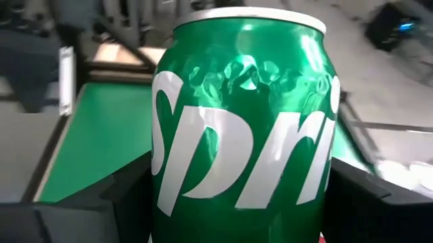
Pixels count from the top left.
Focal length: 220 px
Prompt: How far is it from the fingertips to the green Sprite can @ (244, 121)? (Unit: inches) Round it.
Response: 2

